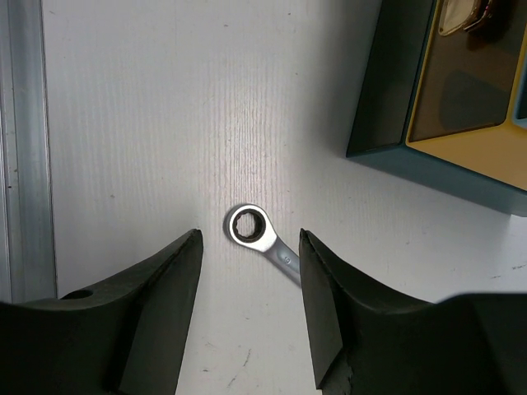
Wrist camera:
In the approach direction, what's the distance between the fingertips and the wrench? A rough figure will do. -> ~0.07 m
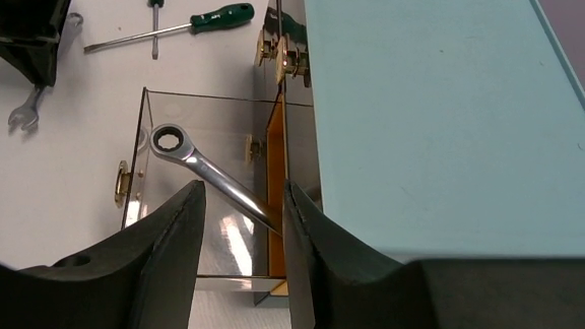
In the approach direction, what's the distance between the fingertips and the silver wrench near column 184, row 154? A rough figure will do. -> ~0.15 m
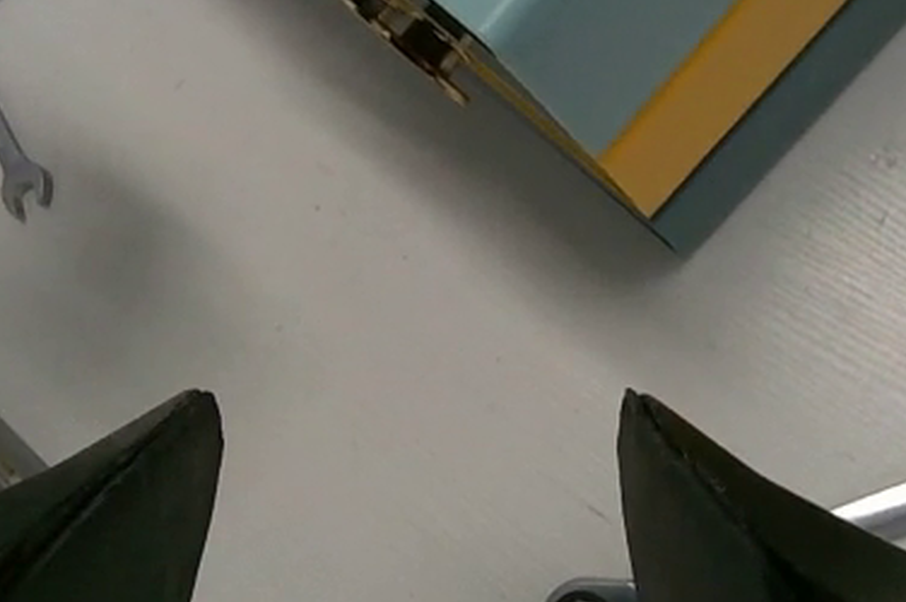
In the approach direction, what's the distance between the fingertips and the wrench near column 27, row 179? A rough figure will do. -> ~0.30 m
